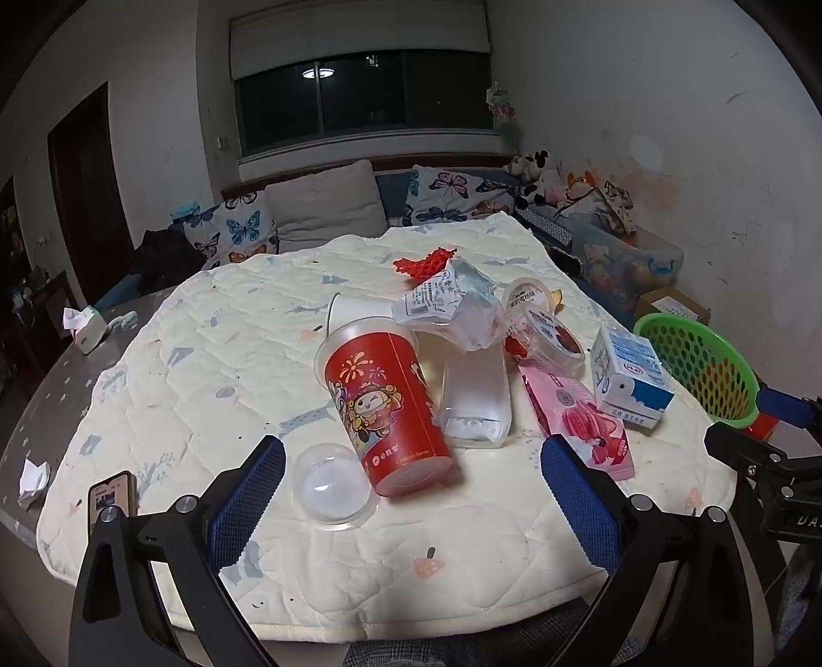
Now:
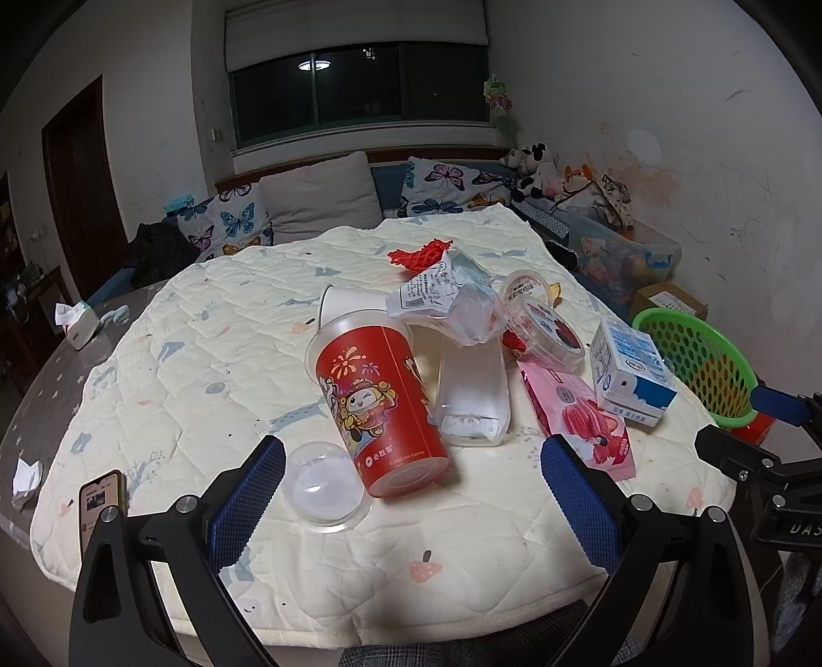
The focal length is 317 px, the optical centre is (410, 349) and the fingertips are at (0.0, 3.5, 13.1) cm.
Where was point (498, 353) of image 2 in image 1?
[500, 358]
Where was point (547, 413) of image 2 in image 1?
[548, 416]
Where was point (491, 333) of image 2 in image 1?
[493, 339]
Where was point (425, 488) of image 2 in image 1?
[429, 487]
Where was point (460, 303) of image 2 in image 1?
[463, 310]
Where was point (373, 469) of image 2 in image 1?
[380, 468]
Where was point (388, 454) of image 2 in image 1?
[394, 454]
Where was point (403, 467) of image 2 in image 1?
[408, 466]
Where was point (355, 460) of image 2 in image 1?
[362, 460]
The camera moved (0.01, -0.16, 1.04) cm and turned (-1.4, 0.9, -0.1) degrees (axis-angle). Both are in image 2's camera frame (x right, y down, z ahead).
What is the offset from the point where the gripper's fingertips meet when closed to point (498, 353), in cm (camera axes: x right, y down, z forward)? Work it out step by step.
Same point in image 1: (500, 358)
Lens distortion: small
Corrected for the turn = (500, 358) rotated by (1.4, -0.9, 0.1) degrees = (495, 350)
Parallax in x = 495 - 498 = -3 px, too small to triangulate
Depth ≈ 25.5 cm
Right of the camera ≈ 7.3 cm
Down from the camera ≈ 0.4 cm
Offset = (right, down, depth) - fingertips = (7.3, 0.4, 25.5) - (0.0, 3.5, 13.1) = (7.3, -3.1, 12.4) cm
Would the fingertips close on that exact spot? no
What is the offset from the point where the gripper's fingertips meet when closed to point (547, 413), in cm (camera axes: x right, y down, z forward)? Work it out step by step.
Same point in image 1: (548, 416)
Lens distortion: small
Corrected for the turn = (548, 416) rotated by (1.4, -0.9, 0.1) degrees = (541, 408)
Parallax in x = 541 - 547 = -6 px, too small to triangulate
Depth ≈ 22.2 cm
Right of the camera ≈ 10.5 cm
Down from the camera ≈ 4.9 cm
Offset = (right, down, depth) - fingertips = (10.5, 4.9, 22.2) - (0.0, 3.5, 13.1) = (10.5, 1.4, 9.1) cm
Would the fingertips close on that exact spot? no
